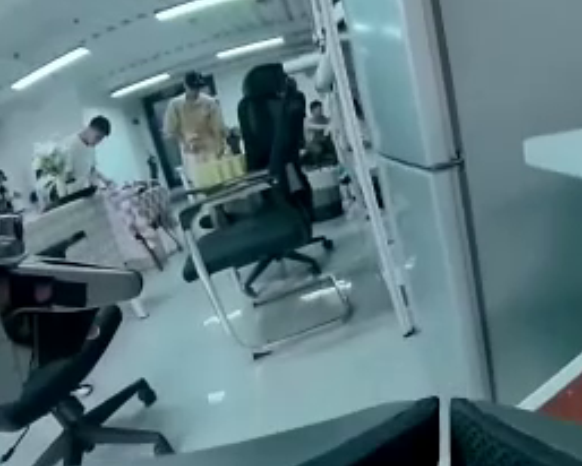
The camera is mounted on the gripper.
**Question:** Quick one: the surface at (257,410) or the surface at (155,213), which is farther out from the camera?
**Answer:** The surface at (155,213).

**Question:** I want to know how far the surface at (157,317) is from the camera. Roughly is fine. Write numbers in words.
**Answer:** Two hundred seventeen centimetres.

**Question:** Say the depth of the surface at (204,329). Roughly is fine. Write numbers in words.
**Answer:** One hundred eighty-one centimetres.

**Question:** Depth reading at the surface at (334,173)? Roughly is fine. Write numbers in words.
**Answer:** Three hundred three centimetres.

